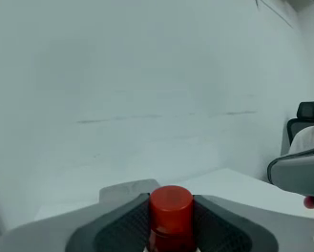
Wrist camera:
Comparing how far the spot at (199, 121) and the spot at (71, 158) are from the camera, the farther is the spot at (199, 121).
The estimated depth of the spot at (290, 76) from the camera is 1041 mm.
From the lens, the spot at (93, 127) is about 531 mm away.
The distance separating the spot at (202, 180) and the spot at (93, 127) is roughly 534 mm.
